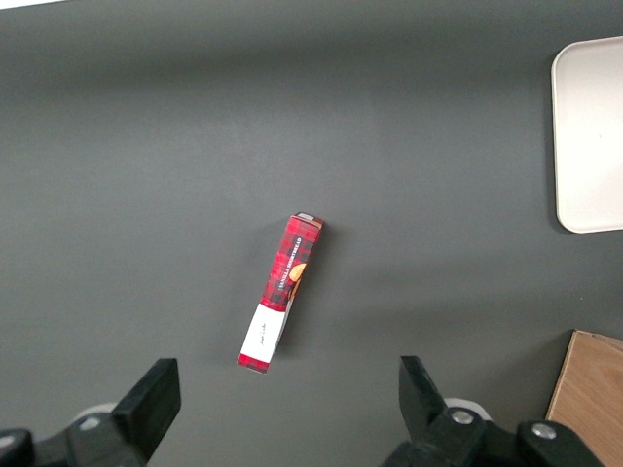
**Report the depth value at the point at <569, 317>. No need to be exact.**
22 inches.

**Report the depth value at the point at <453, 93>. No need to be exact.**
21 inches.

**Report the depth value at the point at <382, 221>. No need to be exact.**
22 inches.

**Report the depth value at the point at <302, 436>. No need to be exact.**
24 inches.

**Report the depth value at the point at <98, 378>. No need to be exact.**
24 inches.

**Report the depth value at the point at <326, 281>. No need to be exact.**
22 inches.

